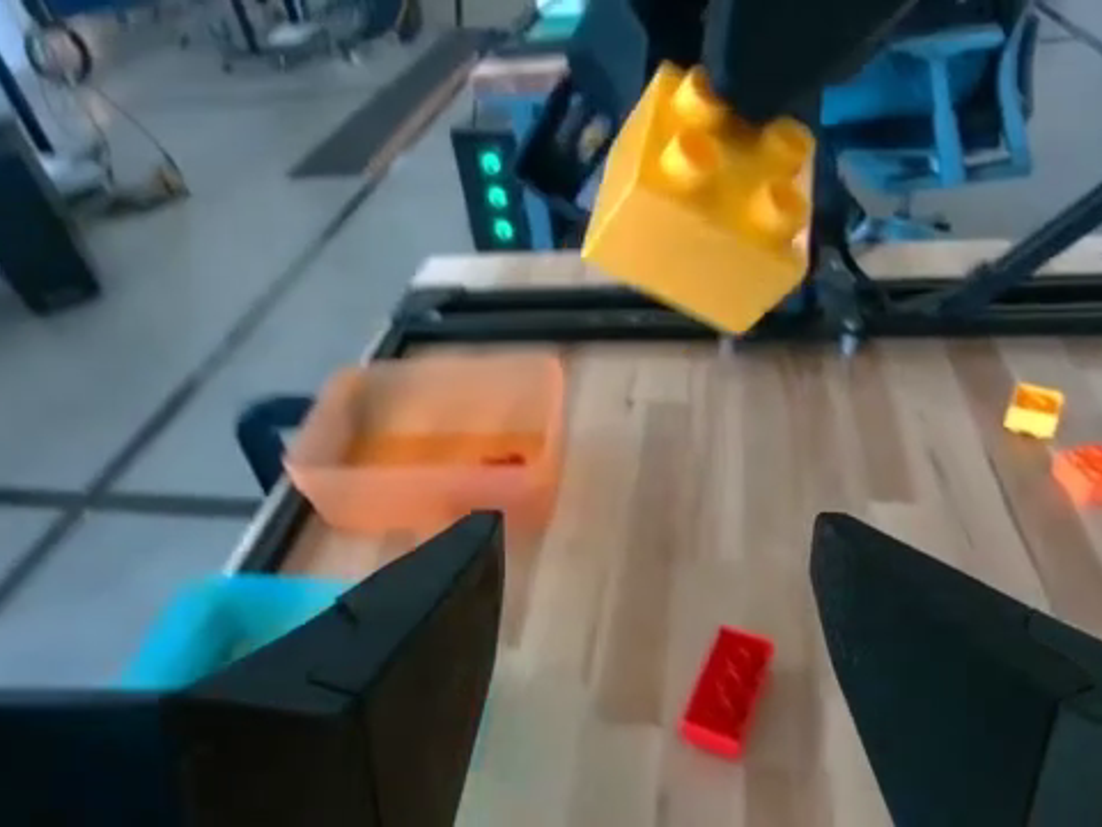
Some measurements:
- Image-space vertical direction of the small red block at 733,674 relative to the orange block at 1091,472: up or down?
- down
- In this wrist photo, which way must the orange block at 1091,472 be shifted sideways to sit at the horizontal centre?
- left
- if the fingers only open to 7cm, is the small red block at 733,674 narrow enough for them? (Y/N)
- Y
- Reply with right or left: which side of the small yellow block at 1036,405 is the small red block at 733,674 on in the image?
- left
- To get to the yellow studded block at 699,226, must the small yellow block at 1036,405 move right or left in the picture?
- left
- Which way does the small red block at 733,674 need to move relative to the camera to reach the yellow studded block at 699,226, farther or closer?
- closer
